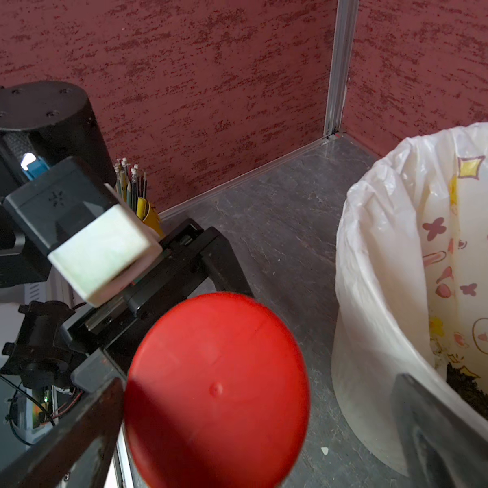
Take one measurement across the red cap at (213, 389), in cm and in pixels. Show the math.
True span ~ 6.1 cm
Edges: (126, 390), (308, 389)
Span in the image = sqrt((308 - 126)**2 + (390 - 389)**2) = 182 px
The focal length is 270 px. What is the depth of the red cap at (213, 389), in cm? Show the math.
Depth = focal length * true span / span in the image = 270 * 6.1 / 182 = 9.0 cm
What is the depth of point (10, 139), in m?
0.143
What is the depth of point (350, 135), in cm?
79.8
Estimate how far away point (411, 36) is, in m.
0.535
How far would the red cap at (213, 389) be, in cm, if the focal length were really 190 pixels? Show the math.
Depth = focal length * true span / span in the image = 190 * 6.1 / 182 = 6.4 cm
